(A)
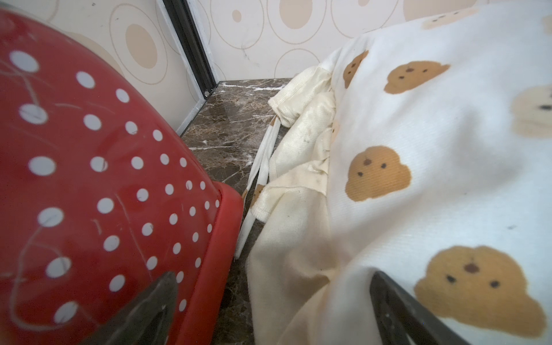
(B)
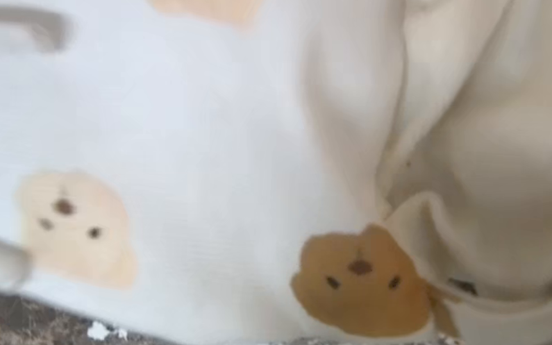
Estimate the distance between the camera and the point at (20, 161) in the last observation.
13.6 centimeters.
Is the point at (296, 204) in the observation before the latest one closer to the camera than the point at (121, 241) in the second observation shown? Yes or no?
No.
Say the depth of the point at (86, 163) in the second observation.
12.9 centimeters.
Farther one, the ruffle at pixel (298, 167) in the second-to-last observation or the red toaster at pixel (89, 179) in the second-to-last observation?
The ruffle.
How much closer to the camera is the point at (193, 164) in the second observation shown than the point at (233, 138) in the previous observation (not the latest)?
17.4 centimeters.
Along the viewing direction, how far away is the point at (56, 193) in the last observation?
13.4 centimeters.
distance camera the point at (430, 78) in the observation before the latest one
13.3 centimeters.
